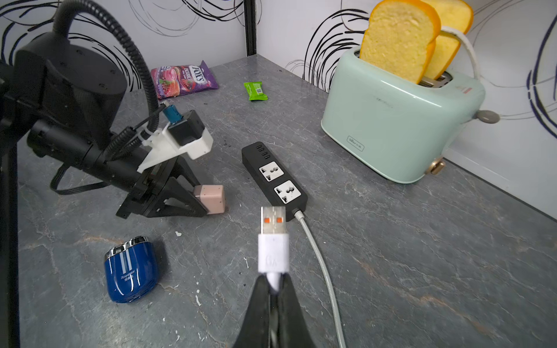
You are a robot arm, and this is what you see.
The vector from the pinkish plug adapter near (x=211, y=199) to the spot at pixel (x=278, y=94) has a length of 39 centimetres.
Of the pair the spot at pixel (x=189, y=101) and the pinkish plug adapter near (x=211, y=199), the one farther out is the spot at pixel (x=189, y=101).
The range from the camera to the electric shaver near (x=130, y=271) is 24 centimetres.
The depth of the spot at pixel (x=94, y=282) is 26 centimetres.
